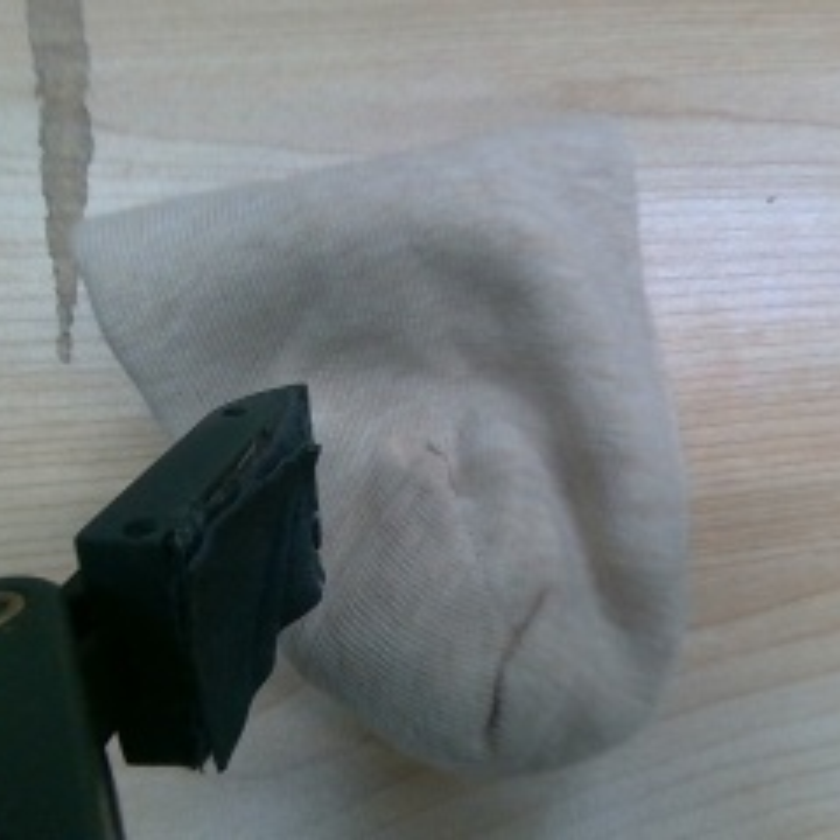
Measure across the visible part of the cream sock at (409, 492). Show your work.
Physical span ≈ 10.9 cm
Endpoints: (344, 166), (465, 767)
Span in the image = √((465 - 344)² + (767 - 166)²) = 613 px
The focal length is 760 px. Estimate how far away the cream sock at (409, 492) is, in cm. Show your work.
Distance = focal length · physical span / span in the image = 760 · 10.9 / 613 = 13.5 cm
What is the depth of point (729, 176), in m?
0.149
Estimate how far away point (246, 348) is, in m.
0.116
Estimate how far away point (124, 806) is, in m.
0.128
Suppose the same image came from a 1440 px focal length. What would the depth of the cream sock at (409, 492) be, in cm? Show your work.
Distance = focal length · physical span / span in the image = 1440 · 10.9 / 613 = 25.6 cm
